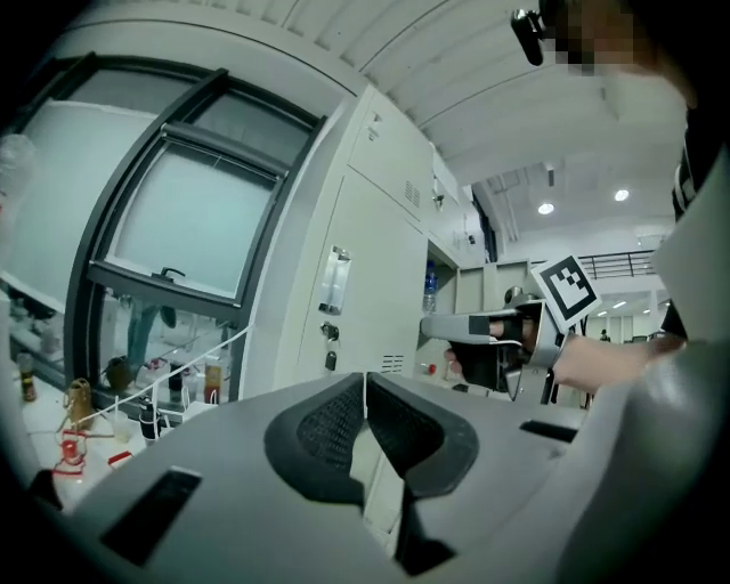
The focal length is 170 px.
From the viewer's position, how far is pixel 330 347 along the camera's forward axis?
26.5 centimetres

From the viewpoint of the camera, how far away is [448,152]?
1.490 metres

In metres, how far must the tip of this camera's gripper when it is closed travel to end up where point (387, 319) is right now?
0.243

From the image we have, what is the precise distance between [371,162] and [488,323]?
39.6 centimetres

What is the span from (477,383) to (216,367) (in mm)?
1250

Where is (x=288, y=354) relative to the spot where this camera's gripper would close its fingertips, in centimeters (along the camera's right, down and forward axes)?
(-11.5, 3.7, 11.4)

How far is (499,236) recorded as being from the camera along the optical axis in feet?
16.337

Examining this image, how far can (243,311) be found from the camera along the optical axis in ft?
2.391

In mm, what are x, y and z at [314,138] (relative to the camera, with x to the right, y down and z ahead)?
(-372, -1129, 1012)

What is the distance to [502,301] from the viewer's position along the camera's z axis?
1.567ft

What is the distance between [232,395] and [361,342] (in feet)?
2.883

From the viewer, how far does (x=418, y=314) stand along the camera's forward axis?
420 mm

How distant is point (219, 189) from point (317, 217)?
3.196 ft

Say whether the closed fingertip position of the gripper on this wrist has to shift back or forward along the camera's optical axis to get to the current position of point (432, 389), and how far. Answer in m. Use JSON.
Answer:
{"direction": "back", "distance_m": 0.030}

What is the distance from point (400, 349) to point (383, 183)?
15.32 inches

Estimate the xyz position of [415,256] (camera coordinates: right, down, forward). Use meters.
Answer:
(0.132, -0.087, 0.427)

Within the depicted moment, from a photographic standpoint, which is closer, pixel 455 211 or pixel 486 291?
pixel 486 291

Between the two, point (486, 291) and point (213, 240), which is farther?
point (213, 240)

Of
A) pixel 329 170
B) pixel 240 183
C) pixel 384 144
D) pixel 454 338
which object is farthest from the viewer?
pixel 240 183

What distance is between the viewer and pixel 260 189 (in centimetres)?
86.0

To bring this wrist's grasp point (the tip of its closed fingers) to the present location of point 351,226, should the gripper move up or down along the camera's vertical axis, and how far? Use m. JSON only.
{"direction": "up", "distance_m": 0.170}

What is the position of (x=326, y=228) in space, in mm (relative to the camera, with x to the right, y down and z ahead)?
(-61, -101, 270)

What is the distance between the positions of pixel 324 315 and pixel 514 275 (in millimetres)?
599

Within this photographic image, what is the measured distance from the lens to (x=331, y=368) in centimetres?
22.7

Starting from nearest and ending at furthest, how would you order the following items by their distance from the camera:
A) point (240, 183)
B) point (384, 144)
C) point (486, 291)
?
point (384, 144) → point (486, 291) → point (240, 183)

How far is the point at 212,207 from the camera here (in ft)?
2.305

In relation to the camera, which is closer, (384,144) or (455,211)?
(384,144)
